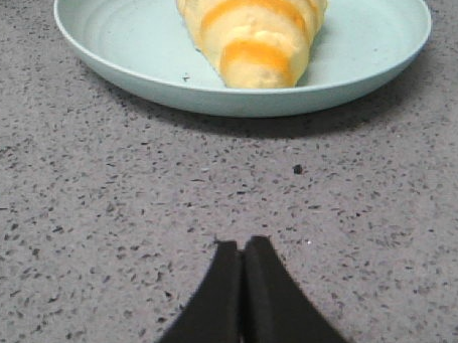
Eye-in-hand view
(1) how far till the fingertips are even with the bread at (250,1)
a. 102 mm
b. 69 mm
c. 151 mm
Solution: c
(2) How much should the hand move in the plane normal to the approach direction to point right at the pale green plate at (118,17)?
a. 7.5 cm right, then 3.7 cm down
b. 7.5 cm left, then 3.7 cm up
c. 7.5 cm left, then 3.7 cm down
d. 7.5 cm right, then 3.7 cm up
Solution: b
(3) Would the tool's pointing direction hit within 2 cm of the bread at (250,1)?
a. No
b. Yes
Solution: a
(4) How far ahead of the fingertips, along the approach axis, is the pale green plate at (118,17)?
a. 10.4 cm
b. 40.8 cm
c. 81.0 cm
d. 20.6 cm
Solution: d
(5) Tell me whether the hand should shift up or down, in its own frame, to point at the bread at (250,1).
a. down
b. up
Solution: b
